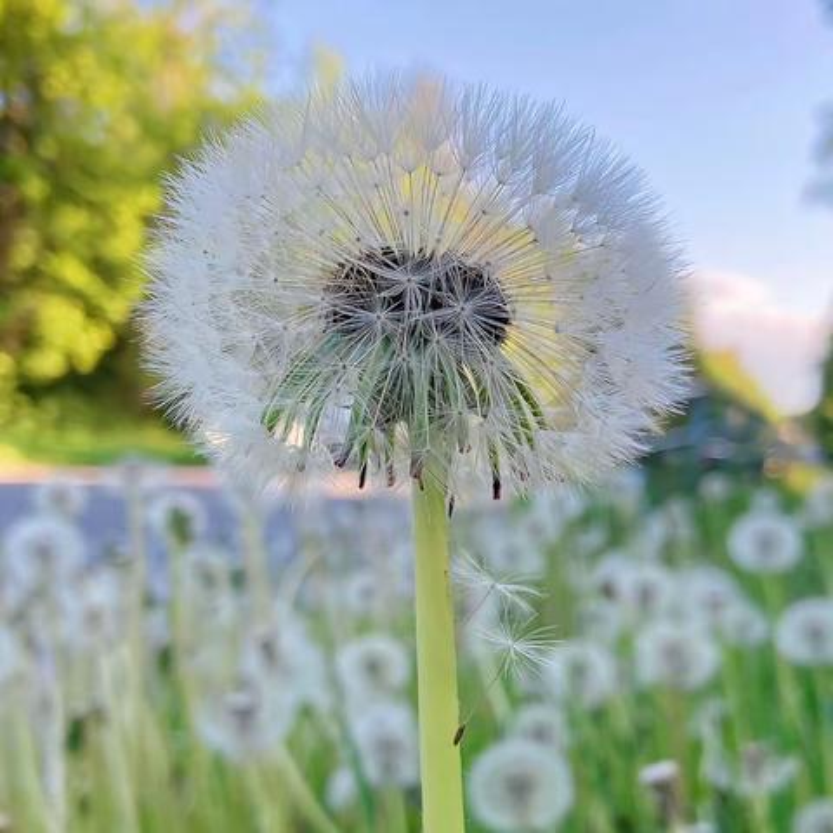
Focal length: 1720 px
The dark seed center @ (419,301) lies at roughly 139 millimeters from the camera.
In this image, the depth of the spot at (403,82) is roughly 145 millimeters.
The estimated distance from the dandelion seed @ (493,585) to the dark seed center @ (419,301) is 29 millimeters.
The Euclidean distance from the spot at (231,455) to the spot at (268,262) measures 17 millimeters.
